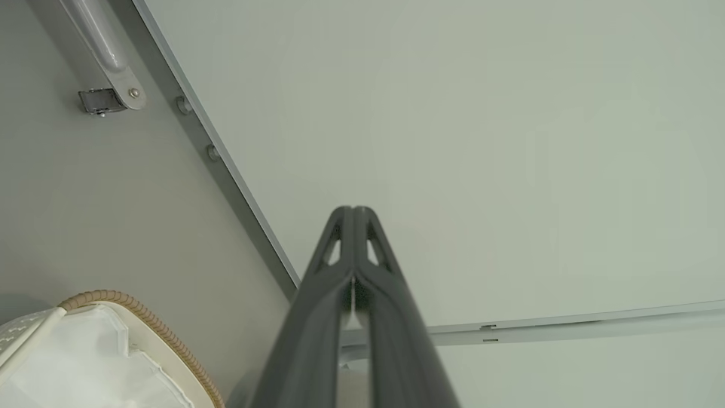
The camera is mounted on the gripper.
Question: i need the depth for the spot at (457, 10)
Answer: 507 millimetres.

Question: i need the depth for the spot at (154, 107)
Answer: 637 millimetres.

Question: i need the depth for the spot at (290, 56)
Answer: 574 millimetres.

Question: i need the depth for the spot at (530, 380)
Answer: 939 millimetres.

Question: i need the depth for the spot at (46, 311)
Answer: 325 millimetres.

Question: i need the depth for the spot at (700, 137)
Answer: 548 millimetres.

